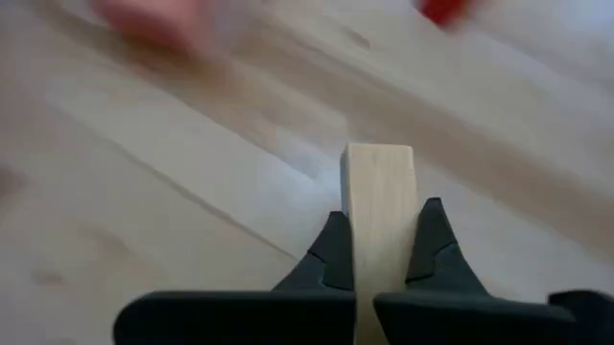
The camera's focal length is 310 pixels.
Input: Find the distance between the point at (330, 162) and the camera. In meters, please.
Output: 0.185 meters.
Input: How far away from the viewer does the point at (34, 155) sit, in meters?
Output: 0.183 meters.
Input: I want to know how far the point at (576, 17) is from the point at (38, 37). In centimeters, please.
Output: 36.7 centimeters.
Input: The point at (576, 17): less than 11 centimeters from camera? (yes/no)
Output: No.
